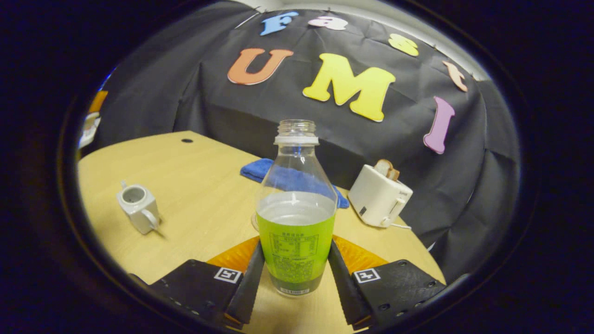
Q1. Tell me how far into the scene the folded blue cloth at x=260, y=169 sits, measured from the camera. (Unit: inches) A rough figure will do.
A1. 17 inches

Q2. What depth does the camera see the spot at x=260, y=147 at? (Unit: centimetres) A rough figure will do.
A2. 63 centimetres

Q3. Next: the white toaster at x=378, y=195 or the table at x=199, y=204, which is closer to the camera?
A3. the table

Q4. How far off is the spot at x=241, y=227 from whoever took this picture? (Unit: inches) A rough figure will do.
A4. 9 inches

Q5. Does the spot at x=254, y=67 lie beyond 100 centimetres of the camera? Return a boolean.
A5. false

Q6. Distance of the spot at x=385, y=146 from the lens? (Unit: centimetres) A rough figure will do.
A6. 51 centimetres

